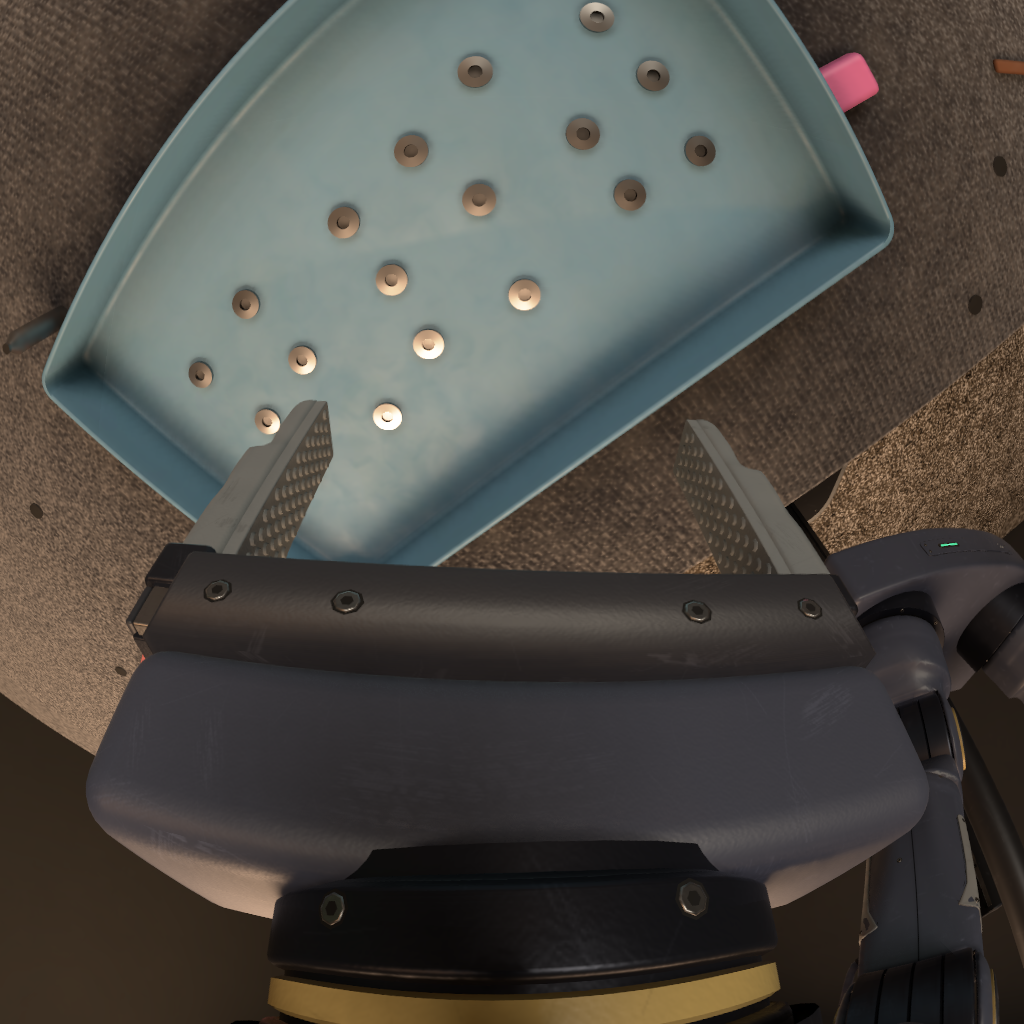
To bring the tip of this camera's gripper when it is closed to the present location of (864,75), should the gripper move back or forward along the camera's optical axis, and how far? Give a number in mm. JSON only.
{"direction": "forward", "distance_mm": 83}

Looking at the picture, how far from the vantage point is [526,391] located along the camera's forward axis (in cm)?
42.5

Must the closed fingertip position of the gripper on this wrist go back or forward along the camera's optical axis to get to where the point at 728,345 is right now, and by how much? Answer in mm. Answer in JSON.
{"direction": "forward", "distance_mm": 187}

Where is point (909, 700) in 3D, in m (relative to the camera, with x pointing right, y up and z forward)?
(0.418, -0.198, 0.423)

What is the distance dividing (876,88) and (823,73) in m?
0.053

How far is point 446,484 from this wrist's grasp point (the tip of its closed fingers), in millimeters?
319

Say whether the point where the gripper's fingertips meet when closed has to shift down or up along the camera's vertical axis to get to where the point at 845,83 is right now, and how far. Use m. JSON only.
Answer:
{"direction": "up", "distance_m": 0.304}

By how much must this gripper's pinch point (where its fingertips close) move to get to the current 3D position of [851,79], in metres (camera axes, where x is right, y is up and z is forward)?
(0.262, 0.308, 0.087)

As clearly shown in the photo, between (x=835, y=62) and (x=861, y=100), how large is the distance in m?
0.037

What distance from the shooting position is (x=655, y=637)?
70 millimetres

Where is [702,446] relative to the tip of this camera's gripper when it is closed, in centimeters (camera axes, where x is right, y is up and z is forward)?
(5.7, -0.5, -1.6)

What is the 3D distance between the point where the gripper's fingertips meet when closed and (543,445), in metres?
0.286

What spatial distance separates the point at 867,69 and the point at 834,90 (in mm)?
44

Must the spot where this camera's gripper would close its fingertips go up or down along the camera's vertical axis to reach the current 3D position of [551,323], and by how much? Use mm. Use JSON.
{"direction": "up", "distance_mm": 122}

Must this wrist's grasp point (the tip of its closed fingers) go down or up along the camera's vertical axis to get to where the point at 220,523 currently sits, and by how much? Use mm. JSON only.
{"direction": "down", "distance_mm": 26}

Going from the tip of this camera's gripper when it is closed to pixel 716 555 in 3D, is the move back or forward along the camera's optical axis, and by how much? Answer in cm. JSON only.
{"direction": "back", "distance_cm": 3.0}

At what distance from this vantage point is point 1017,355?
1149 millimetres

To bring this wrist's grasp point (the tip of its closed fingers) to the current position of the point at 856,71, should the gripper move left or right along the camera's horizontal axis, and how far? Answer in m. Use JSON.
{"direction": "right", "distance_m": 0.267}

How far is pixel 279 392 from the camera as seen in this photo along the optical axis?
0.412 m

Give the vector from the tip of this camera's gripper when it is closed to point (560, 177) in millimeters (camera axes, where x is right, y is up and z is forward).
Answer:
(36, 214, 162)
